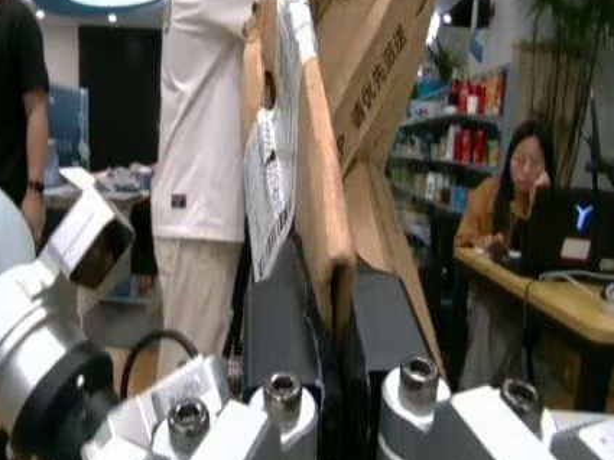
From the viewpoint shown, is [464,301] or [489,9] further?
[489,9]

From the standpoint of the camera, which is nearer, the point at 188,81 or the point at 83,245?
the point at 83,245

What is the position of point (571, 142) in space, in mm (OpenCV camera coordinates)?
(1893, -466, 3583)

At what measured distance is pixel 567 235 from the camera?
5.625 feet

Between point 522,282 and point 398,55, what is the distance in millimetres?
1655

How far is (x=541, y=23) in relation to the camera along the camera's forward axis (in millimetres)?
3703

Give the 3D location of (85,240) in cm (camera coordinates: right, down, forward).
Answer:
(-13.2, 0.5, 26.8)

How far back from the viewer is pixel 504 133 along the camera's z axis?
289.2 centimetres

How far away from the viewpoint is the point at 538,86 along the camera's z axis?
3764 mm

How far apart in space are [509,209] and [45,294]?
7.268 feet

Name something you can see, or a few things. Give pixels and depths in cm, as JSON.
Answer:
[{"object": "cardboard", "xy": [347, 129], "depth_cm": 17.1}]

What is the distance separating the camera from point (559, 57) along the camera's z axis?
3.66 metres

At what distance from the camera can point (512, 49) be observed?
397.4 cm

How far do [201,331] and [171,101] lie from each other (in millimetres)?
480

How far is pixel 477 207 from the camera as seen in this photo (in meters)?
2.36

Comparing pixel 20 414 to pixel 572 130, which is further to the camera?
pixel 572 130

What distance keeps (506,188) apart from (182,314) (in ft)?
5.27

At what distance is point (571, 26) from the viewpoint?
3587mm
